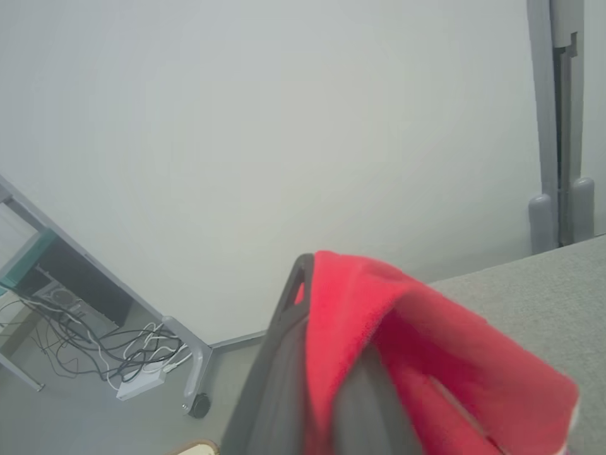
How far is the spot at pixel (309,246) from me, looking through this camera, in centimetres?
Depth: 65.2 cm.

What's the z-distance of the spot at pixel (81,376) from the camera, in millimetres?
The depth is 1170 mm.

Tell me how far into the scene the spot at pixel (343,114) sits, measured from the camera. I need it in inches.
About 19.0 in from the camera.

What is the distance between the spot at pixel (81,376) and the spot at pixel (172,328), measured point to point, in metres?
Looks like 0.646 m.

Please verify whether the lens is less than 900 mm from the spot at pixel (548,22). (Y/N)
Y

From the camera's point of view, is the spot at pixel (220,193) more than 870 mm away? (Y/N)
N

